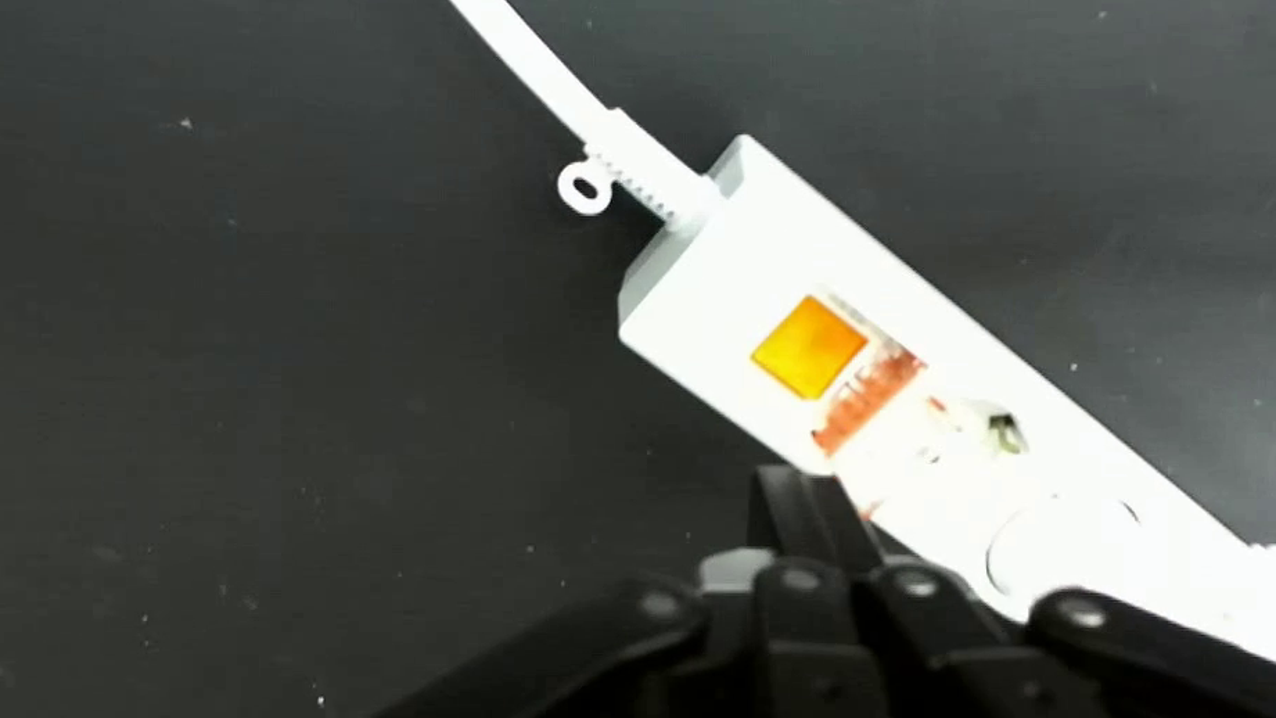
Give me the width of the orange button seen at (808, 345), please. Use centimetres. Roughly 2 centimetres.
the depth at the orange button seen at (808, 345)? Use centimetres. Roughly 24 centimetres.
